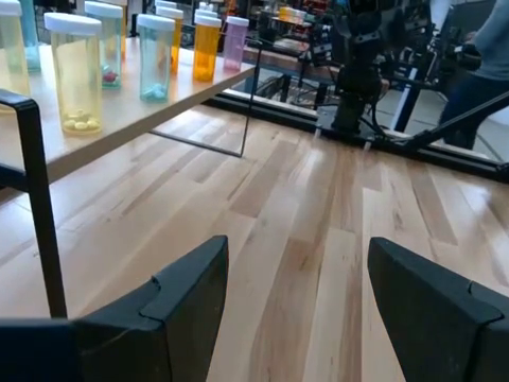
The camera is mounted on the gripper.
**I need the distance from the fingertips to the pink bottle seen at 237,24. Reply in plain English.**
Distance from the fingertips to the pink bottle seen at 237,24: 41.3 cm.

